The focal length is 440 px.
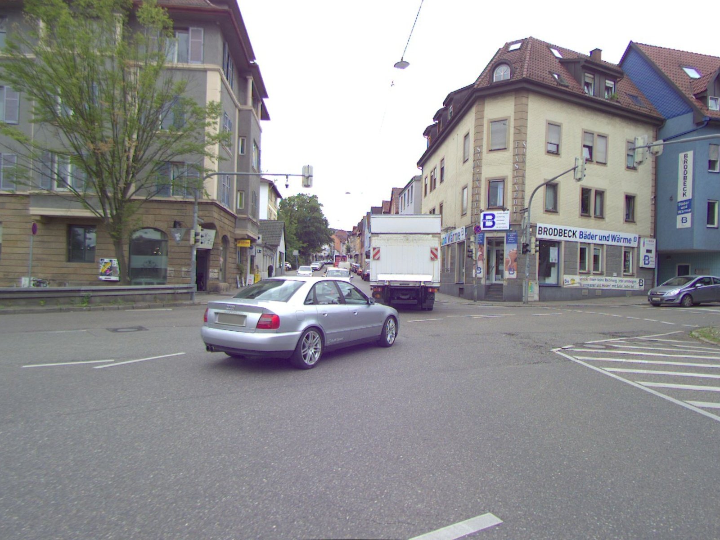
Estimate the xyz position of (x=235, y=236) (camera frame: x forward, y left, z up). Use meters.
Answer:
(28.02, 7.92, 2.00)

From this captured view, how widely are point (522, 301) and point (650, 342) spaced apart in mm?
12015

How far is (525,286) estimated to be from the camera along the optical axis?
24221 millimetres

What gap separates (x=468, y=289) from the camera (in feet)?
83.7

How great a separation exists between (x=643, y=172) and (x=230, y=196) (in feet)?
86.4

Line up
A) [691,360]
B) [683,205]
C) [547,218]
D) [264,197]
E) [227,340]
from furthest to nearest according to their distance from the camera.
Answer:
[264,197], [683,205], [547,218], [691,360], [227,340]

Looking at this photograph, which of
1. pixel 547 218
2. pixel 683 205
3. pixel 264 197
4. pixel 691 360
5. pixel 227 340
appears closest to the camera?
pixel 227 340

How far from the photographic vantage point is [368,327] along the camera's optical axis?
8.26 metres

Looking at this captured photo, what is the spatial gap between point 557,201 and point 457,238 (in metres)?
6.03

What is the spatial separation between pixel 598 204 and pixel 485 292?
9.31m

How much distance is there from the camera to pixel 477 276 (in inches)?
999

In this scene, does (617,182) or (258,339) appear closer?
(258,339)

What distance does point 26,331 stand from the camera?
9.14 meters

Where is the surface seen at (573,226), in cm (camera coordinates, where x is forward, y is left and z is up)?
(2607, -1246, 243)

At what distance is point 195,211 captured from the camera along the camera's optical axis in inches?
881

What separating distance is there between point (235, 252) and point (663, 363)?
1044 inches

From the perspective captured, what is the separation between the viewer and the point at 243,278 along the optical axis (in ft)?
104

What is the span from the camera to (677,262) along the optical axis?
30875mm

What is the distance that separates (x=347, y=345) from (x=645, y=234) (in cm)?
2755

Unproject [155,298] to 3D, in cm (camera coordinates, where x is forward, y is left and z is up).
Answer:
(1653, 766, -102)

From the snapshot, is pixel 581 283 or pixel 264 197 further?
pixel 264 197

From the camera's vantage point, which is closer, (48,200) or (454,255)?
(48,200)

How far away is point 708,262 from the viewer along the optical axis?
2863 centimetres
